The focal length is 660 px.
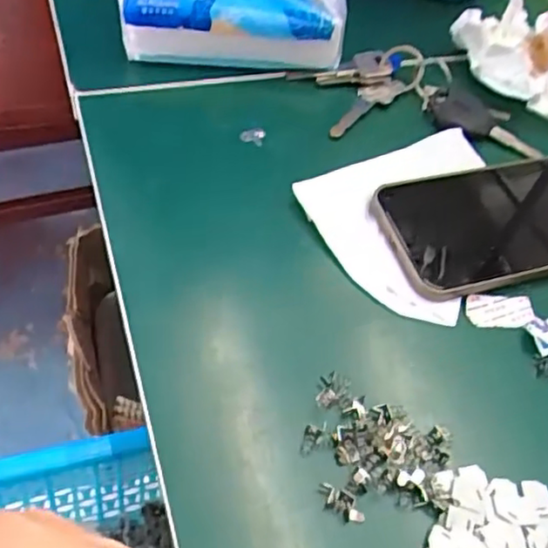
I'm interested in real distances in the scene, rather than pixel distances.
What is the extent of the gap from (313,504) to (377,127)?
0.253 m

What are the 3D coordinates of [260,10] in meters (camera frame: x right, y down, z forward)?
(-0.008, -0.165, 0.415)

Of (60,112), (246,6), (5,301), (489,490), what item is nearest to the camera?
(489,490)

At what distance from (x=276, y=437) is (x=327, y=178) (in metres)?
0.159

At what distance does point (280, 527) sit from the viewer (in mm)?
271

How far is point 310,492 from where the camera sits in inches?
11.13

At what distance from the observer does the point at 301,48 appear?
429mm

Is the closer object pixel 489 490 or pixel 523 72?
pixel 489 490

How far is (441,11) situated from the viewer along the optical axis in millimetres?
559

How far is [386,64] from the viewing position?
450 millimetres

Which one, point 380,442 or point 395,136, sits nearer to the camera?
point 380,442

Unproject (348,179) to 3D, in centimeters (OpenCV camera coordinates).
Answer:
(4.4, -5.6, 38.6)

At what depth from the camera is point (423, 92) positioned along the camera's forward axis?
1.477 feet

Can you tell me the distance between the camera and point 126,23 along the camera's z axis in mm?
408

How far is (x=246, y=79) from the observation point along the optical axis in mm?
438

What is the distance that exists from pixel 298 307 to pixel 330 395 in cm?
6.1

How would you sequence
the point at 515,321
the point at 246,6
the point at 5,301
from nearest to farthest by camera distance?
the point at 515,321 < the point at 246,6 < the point at 5,301

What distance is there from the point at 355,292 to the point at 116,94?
0.203 meters

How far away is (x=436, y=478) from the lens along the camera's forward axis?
29.0cm

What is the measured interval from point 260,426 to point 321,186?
0.488 ft

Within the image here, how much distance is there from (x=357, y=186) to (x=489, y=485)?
179 mm

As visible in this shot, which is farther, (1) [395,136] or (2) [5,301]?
(2) [5,301]

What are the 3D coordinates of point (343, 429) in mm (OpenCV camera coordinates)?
(32, 71, 299)
